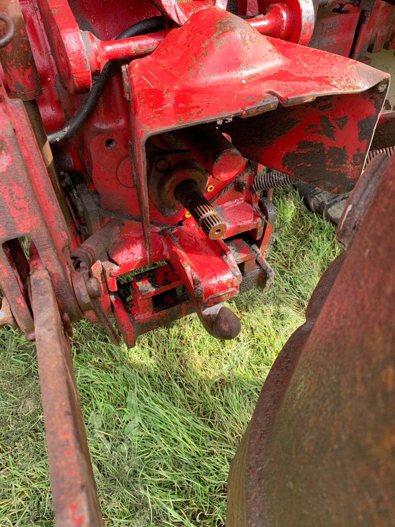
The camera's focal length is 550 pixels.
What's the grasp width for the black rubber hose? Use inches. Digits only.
0.9
